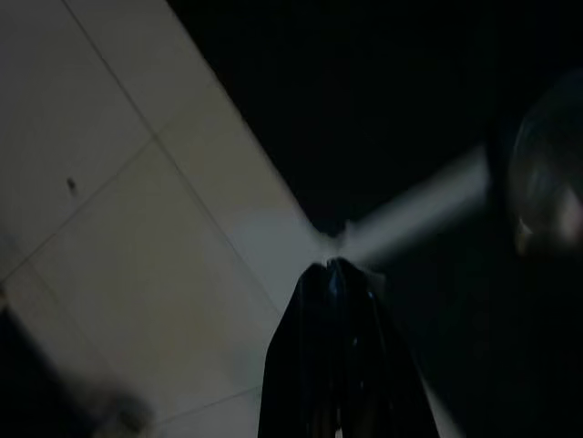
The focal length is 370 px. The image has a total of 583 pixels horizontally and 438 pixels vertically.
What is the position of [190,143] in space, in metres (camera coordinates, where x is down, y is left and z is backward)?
(-0.154, 0.219, -0.772)

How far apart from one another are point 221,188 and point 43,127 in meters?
0.47

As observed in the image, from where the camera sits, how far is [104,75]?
79.3cm

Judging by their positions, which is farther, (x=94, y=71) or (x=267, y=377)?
(x=94, y=71)

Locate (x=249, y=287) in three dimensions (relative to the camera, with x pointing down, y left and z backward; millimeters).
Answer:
(150, 101, -798)

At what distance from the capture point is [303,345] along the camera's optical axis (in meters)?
0.07

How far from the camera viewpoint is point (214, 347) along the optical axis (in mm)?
870

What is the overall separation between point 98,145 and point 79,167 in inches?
3.01

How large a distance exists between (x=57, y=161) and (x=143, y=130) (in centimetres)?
24.7

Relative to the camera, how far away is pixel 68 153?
0.85 metres

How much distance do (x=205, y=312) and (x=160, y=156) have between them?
14.21 inches

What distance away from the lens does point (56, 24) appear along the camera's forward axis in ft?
2.63

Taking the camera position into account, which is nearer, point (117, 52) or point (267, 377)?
point (267, 377)

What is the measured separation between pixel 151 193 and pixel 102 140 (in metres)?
0.17

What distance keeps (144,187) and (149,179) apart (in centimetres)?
2.5

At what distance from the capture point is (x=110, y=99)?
31.66 inches

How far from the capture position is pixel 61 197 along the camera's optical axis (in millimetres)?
883

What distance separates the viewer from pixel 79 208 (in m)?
0.87

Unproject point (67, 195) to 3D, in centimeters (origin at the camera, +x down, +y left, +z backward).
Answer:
(-5.3, 54.2, -87.7)

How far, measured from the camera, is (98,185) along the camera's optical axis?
849mm
